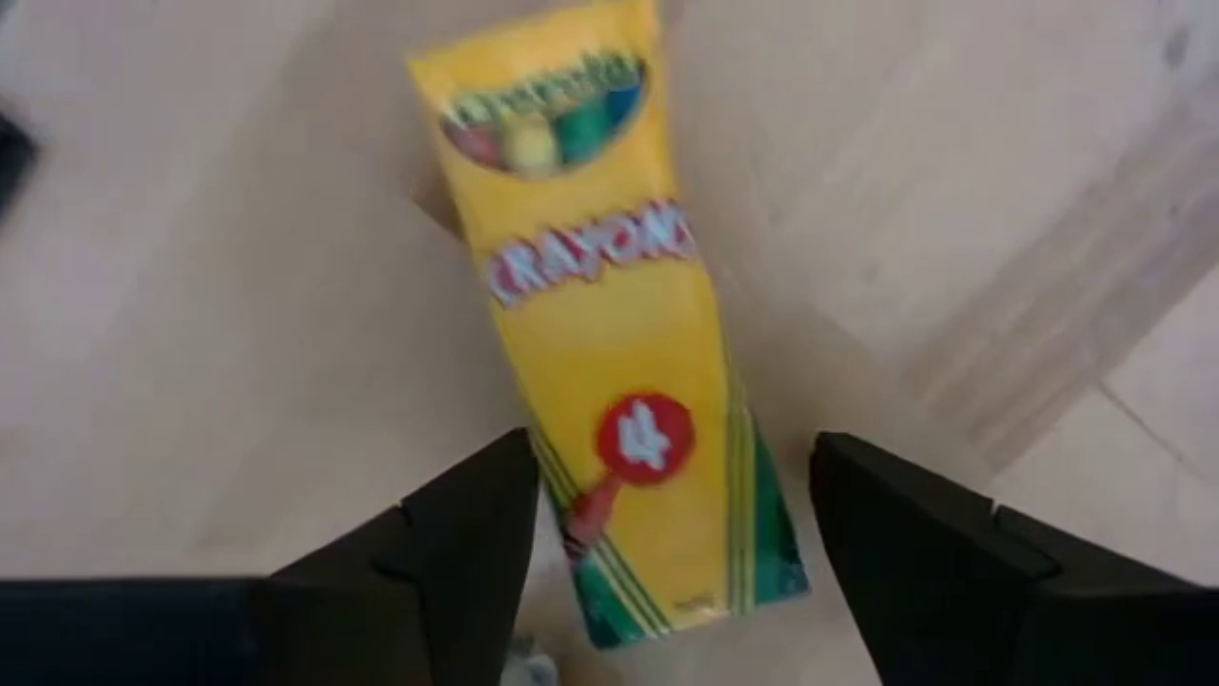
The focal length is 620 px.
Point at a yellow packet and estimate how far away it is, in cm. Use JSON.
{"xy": [543, 92], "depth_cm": 8.1}
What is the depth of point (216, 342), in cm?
11.4
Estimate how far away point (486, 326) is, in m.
0.110
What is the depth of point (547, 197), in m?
0.084
